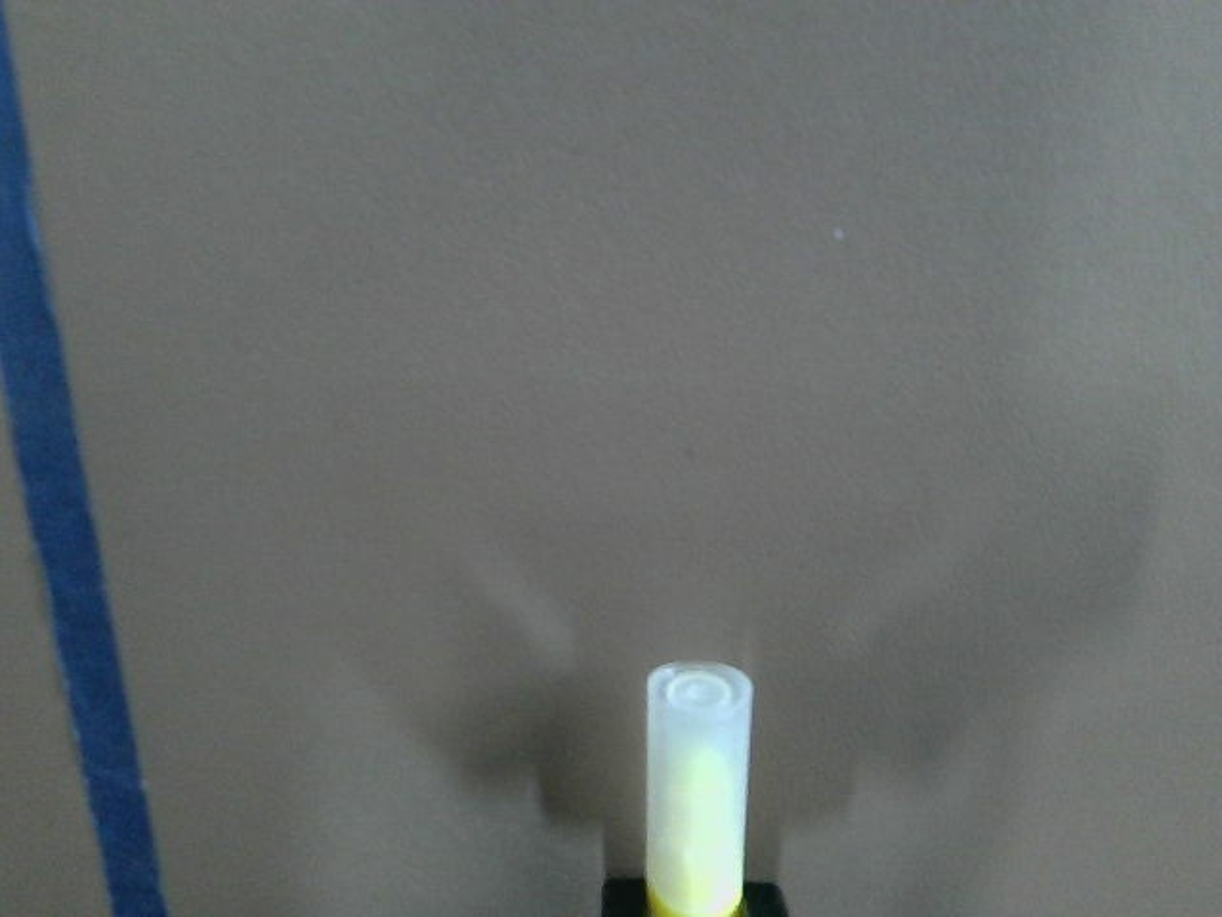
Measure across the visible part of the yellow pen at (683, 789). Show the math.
Physical size ~ 1.6 cm
Edge pixels: (646, 789), (747, 789)
Size in the image = 747 - 646 = 101 px
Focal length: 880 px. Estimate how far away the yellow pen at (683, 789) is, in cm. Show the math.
Distance from the camera = focal length * physical size / size in the image = 880 * 1.6 / 101 = 13.9 cm
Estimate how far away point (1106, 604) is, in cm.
14.4
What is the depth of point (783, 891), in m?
0.159
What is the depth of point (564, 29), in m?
0.118
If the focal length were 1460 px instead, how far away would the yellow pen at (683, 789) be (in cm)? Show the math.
Distance from the camera = focal length * physical size / size in the image = 1460 * 1.6 / 101 = 23.1 cm
